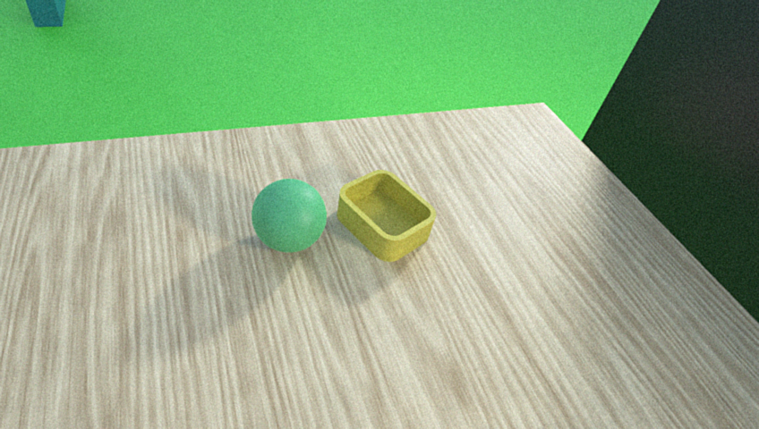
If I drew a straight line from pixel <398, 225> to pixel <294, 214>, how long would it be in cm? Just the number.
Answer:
13.8
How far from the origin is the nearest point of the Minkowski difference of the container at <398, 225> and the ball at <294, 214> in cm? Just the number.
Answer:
2.5
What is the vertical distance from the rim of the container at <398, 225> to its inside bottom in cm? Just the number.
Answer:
2.9
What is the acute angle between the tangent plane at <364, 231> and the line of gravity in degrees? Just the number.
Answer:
0
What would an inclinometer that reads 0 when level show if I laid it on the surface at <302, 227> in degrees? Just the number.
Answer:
64
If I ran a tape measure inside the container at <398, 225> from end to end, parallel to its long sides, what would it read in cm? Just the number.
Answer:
8.4
